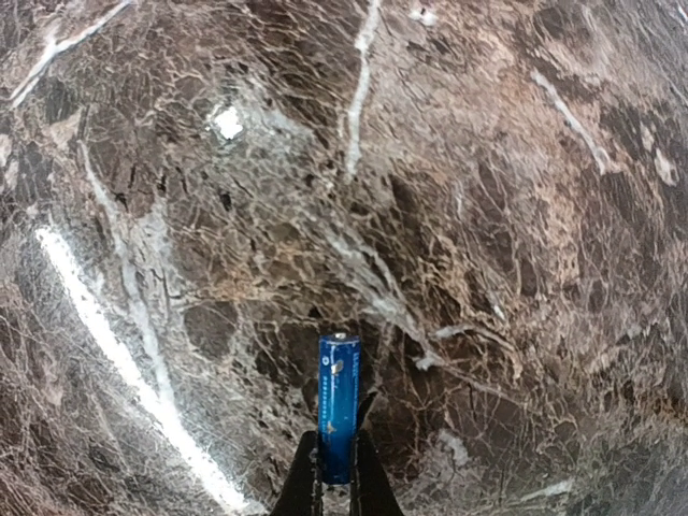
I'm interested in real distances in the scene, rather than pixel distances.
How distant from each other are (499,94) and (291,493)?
12.1cm

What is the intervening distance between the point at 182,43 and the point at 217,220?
0.061 metres

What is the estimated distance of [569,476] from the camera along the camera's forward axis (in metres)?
0.099

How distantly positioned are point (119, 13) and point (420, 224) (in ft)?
0.424

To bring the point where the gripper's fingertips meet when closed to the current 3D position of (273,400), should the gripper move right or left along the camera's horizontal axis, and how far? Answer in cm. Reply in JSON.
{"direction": "left", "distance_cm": 1.7}

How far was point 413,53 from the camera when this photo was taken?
0.326ft

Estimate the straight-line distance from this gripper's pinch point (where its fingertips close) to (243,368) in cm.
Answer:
3.4

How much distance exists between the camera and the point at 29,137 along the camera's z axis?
0.318 ft

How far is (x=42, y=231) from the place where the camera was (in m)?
0.097

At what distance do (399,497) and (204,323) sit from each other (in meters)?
0.080

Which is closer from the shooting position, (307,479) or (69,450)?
(307,479)

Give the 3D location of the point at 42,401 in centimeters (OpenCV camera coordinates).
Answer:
(-10.4, 5.1, 9.6)

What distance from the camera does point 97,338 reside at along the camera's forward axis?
3.81 inches

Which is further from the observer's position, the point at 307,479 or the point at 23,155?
the point at 23,155

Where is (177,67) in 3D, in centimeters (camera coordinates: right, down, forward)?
(-4.9, -6.0, 9.8)

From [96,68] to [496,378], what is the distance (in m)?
0.166

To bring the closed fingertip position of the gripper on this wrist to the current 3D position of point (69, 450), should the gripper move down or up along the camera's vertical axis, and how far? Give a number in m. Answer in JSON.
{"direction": "down", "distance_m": 0.017}

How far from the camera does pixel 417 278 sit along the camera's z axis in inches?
3.89

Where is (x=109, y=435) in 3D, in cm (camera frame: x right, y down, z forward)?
(-7.4, 5.8, 9.7)

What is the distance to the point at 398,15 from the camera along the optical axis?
0.099 m

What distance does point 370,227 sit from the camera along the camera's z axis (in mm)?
99

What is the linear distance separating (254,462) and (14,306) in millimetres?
100

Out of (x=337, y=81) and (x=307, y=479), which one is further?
(x=337, y=81)

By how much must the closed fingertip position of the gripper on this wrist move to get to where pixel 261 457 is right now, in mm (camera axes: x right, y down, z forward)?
(-22, 7, 4)

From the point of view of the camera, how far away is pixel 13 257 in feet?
0.316
